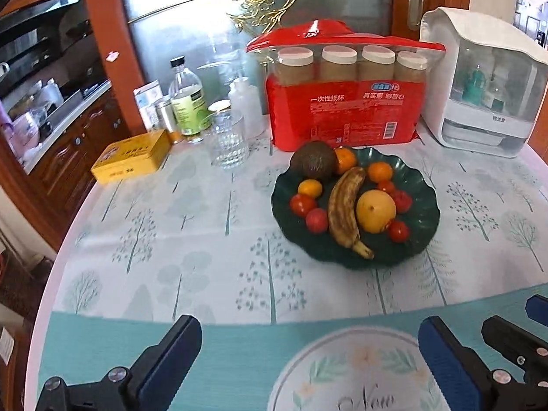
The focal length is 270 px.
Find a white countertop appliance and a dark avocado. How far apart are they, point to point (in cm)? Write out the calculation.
White countertop appliance: at (486, 90), depth ≈ 37.1 cm
Dark avocado: at (314, 159), depth ≈ 37.4 cm
Offset in the image plane ≈ 38.2 cm
Depth offset = 37.4 − 37.1 = 0.3 cm
Straight-line distance = √(offset in the image plane² + depth offset²) = √(38.2² + 0.3²) = 38.2 cm
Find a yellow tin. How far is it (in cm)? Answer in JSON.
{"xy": [137, 155], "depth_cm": 44.5}
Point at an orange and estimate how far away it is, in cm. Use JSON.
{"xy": [379, 171], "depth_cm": 38.8}
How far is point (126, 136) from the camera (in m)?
1.502
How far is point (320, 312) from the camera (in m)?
0.298
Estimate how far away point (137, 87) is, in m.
0.474
